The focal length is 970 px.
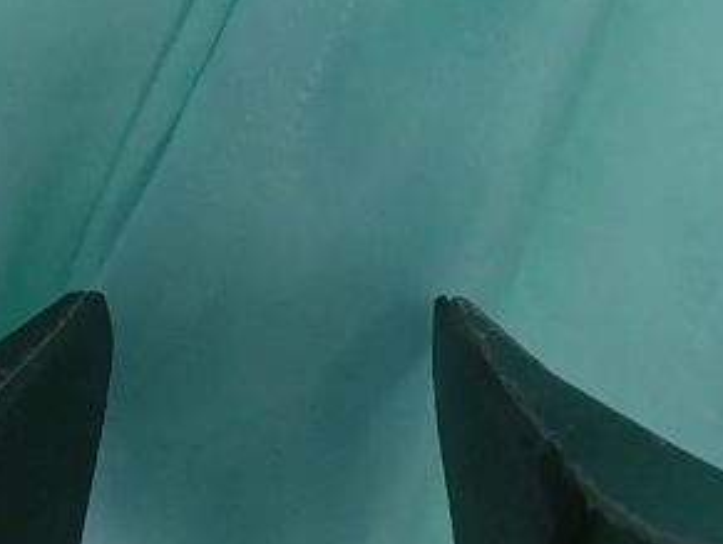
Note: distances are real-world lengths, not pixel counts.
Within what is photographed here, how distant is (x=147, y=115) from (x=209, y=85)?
12 mm

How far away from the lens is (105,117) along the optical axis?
16.2 cm

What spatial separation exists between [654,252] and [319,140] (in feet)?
0.241

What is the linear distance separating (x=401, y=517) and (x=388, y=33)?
0.092m

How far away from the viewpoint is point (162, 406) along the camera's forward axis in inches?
6.90

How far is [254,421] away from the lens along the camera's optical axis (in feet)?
0.583

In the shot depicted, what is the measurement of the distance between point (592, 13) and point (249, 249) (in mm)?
72

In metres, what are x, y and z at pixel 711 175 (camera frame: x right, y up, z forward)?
(0.068, 0.019, 0.189)

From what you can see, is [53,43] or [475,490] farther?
[53,43]

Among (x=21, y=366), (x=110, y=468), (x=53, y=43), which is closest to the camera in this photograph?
(x=21, y=366)

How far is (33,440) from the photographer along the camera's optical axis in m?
0.108

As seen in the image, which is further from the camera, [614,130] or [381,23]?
[614,130]

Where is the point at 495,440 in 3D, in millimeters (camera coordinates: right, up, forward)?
(14, -17, 103)

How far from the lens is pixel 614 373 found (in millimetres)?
201

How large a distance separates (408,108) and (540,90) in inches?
0.94

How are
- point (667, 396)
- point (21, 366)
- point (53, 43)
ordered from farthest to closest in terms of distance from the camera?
point (667, 396) > point (53, 43) > point (21, 366)

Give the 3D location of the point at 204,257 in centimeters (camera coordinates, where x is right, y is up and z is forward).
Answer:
(-2.7, 0.3, 16.6)

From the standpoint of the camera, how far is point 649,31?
177 millimetres

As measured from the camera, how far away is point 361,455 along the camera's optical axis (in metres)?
0.183

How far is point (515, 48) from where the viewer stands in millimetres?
164

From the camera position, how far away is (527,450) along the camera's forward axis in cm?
9.1
